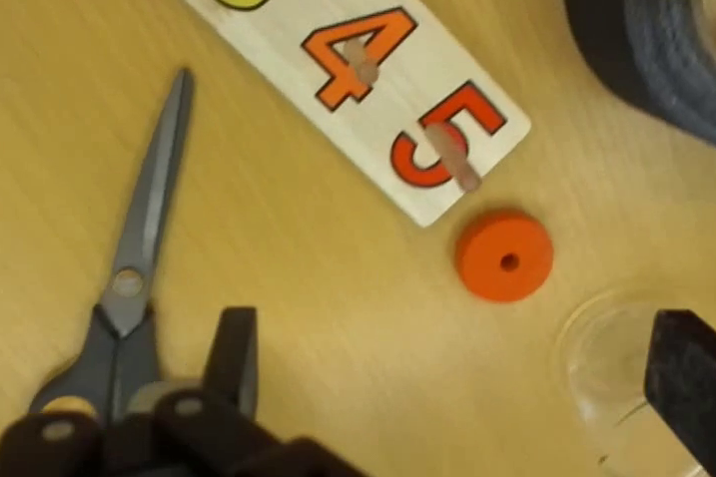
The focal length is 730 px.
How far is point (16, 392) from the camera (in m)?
0.295
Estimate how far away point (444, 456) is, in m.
0.322
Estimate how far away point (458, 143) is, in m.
0.259
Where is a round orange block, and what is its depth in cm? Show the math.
Position in the image: (502, 245)
Edge pixels: (455, 256), (552, 256)
Apparent span = 552 - 455 = 97 px
True span ≈ 3.7 cm
Distance = focal length · true span / apparent span = 730 · 3.7 / 97 = 27.8 cm
